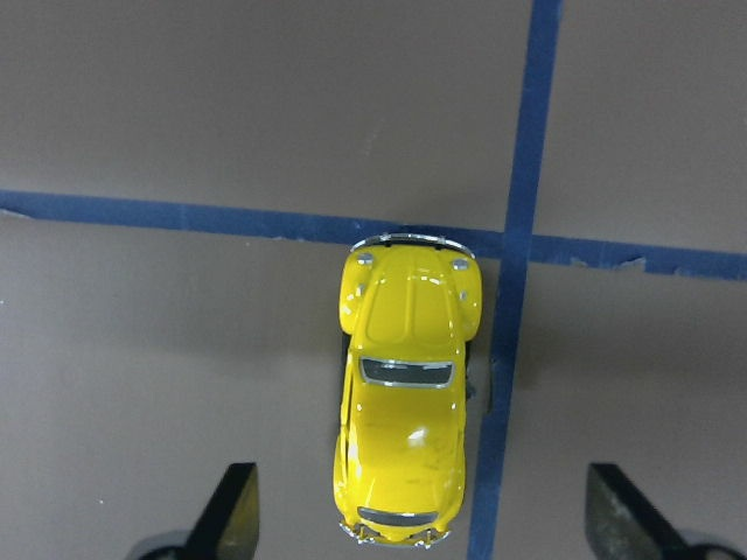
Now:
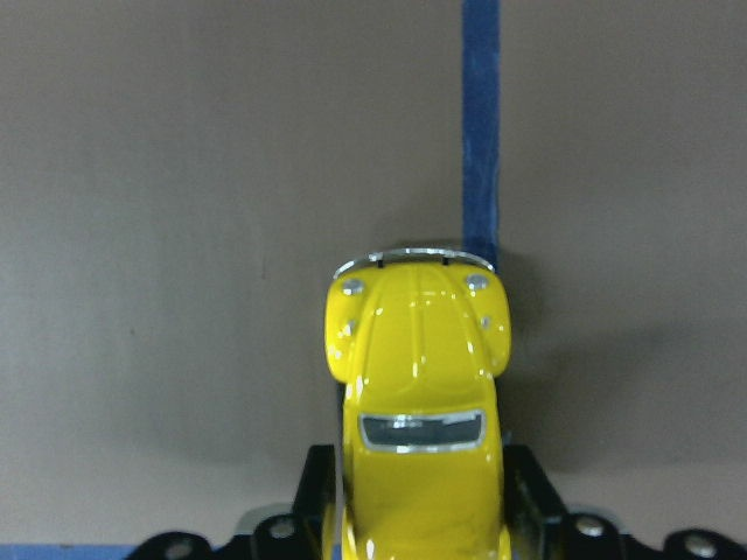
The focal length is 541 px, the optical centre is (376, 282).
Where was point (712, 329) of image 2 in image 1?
out of view
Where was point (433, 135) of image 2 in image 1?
[450, 526]
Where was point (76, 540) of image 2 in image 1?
out of view
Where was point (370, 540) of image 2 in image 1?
moved
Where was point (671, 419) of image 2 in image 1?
out of view
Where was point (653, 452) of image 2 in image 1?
out of view
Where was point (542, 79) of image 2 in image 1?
[531, 499]
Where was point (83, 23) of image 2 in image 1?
[210, 424]
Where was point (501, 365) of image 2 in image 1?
moved
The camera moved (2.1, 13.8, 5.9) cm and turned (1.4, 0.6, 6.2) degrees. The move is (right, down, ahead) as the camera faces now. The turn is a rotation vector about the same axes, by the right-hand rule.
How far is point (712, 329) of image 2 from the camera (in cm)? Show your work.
Same point in image 1: out of view, so can't triangulate
Depth by eye ~ 15.7 cm
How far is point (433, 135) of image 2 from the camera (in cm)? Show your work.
Same point in image 1: (450, 526)
Lens distortion: small
With the camera's turn undone = (450, 526) rotated by (-1.4, -0.6, -6.2) degrees = (472, 532)
Shift in y = 532 - 135 = 397 px
Pixels from centre = 532 - 282 = 250 px
Depth = (focal length * move down - pixels from centre * move ahead) / shift = (541 * 13.8 - 250 * 5.9) / 397 = (7465.8 - 1475) / 397 = 5990.8 / 397 = 15.1 cm
